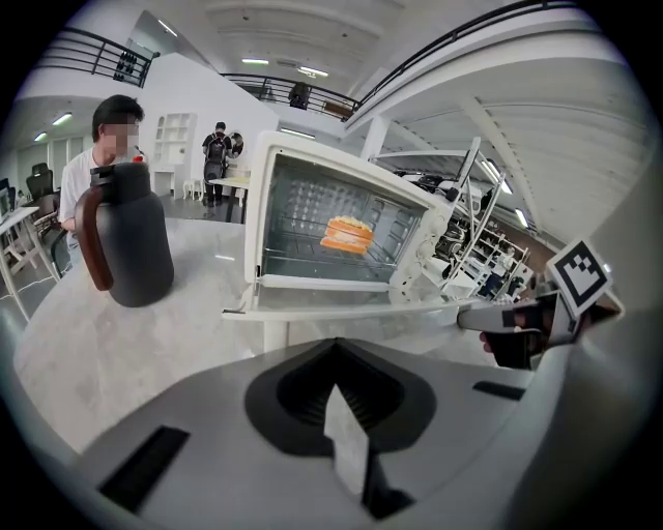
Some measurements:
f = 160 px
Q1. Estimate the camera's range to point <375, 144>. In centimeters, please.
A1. Its depth is about 225.3 centimeters.

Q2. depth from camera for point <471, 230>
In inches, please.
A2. It's roughly 45.1 inches from the lens.

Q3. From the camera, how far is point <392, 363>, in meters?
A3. Around 0.069 meters.

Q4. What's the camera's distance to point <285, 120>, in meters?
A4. Looks like 3.210 meters.

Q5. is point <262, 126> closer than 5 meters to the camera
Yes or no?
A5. yes

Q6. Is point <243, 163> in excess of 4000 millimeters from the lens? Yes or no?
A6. no

